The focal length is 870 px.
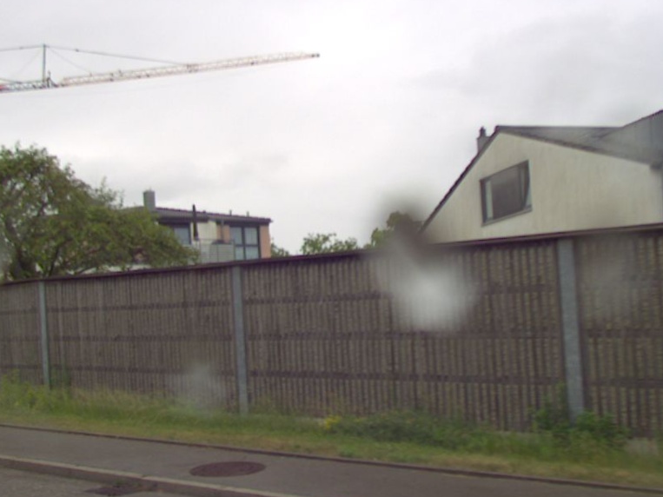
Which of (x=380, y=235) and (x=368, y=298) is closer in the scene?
(x=368, y=298)

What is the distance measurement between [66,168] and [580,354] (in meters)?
16.2

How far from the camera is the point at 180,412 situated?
11.8m

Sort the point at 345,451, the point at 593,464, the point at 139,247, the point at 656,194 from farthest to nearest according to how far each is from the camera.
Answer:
the point at 139,247 > the point at 656,194 > the point at 345,451 > the point at 593,464

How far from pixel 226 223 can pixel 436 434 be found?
37.4 m

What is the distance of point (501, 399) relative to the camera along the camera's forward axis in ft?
32.6

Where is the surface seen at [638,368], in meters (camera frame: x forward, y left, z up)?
(9.03, -3.14, -1.22)

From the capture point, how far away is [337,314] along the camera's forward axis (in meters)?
11.4

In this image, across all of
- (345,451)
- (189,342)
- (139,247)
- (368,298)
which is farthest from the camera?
(139,247)

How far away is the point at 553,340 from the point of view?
31.6 ft

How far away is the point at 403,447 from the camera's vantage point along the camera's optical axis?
9.69 meters

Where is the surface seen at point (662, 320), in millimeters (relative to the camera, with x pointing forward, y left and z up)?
(8973, -3347, -724)

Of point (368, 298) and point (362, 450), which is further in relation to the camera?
point (368, 298)

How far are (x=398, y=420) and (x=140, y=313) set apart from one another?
5.52 meters

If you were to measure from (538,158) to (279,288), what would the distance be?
12.0 m

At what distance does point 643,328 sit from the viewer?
9.05 meters

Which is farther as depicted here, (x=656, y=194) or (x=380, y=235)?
(x=380, y=235)

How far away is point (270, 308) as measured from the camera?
39.9ft

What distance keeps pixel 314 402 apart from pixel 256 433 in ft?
2.92

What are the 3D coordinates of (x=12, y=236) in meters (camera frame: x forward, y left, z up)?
(19.68, 7.35, 0.25)

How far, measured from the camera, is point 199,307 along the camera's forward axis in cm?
1304

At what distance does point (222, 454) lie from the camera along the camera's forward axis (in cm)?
969

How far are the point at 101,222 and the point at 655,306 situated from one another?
13656 mm
